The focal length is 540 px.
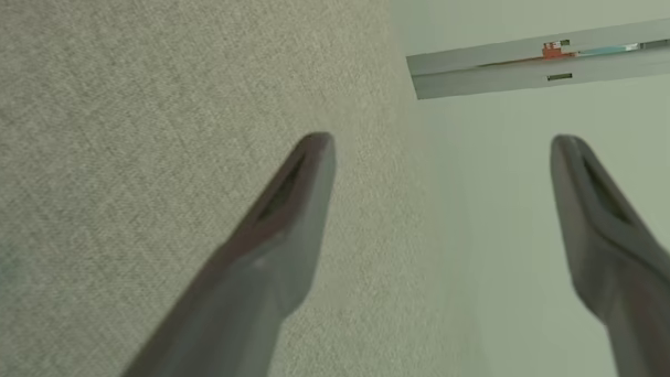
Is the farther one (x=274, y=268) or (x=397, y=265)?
(x=397, y=265)

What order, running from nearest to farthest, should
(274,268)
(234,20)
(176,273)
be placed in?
(274,268) < (176,273) < (234,20)

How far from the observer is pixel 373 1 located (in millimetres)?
361

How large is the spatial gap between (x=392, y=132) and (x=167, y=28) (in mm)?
210

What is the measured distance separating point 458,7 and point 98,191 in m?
0.628

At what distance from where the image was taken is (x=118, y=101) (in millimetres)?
176

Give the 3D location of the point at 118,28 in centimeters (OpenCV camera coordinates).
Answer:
(-6.7, -5.1, 17.5)

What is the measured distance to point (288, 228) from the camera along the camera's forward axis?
3.29 inches

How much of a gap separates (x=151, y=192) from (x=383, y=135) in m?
0.198

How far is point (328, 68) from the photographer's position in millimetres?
290

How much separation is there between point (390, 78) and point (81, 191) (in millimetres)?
253

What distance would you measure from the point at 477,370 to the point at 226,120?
46.7 centimetres

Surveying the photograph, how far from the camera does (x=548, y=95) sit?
0.730 meters

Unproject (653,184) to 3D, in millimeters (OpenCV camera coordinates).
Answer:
(477, -2, 751)

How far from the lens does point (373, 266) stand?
0.333 meters

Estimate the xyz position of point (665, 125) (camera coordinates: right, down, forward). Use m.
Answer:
(0.463, -0.086, 0.693)

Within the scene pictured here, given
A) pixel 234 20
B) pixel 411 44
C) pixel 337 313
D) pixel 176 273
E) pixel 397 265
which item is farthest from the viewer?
pixel 411 44

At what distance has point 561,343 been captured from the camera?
100.8 cm

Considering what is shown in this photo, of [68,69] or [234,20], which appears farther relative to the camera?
[234,20]

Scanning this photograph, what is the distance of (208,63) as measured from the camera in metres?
0.209

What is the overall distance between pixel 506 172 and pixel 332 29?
60.1cm

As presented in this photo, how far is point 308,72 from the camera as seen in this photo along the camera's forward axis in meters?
0.270

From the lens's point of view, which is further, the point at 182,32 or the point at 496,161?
the point at 496,161
